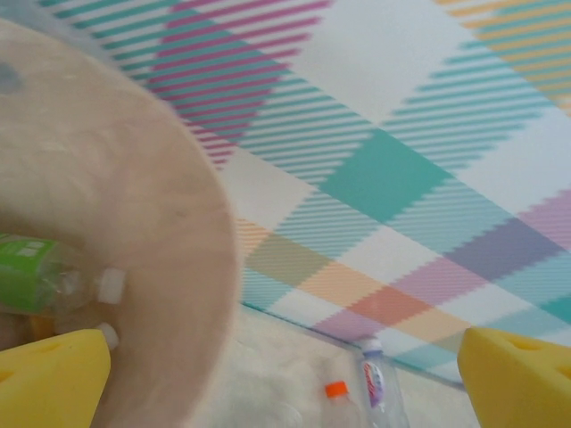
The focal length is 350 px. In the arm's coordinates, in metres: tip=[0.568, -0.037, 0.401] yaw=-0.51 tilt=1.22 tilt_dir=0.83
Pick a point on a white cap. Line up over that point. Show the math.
White cap: at (111, 283)
Going straight down, the gripper lands at: (175, 407)
Gap right in the image ≈ -0.030 m
Gap up in the image ≈ 0.128 m
Image right, in the arm's axes = (cos(yaw), sin(yaw)) = (cos(-0.51), sin(-0.51)) = (0.873, -0.488)
Image up, in the arm's axes = (-sin(yaw), cos(yaw)) = (0.488, 0.873)
Move = gap right × image right + gap up × image up = -0.030 × (0.873, -0.488) + 0.128 × (0.488, 0.873) = (0.036, 0.126) m
New position = tip + move = (0.568, -0.037) + (0.036, 0.126) = (0.604, 0.089) m
Distance to move = √(0.036² + 0.126²) = 0.131 m
Lined up before moving (within 0.02 m)? 0.131 ≥ 0.02, so no
